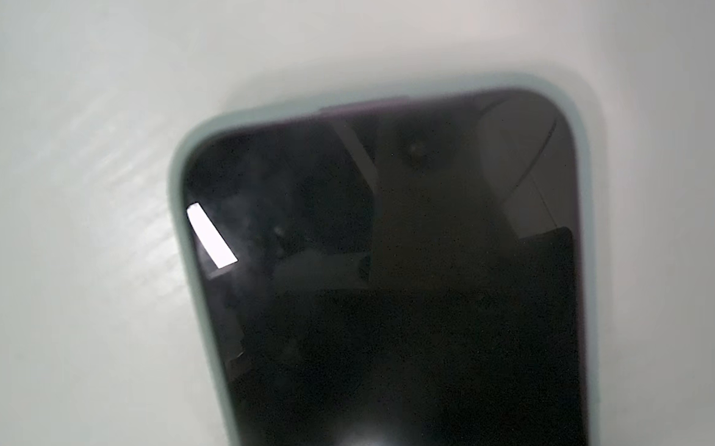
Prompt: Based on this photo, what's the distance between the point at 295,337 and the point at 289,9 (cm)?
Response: 5.5 cm

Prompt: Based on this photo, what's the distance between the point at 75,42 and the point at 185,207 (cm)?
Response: 3.2 cm

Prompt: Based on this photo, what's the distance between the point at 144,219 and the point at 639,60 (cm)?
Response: 9.6 cm

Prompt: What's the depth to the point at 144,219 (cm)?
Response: The depth is 8.7 cm.

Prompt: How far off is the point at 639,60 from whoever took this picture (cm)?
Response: I'd estimate 6.7 cm.

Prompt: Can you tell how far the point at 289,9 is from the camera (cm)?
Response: It's about 7.5 cm away.

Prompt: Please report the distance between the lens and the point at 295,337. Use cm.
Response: 8.1 cm from the camera.

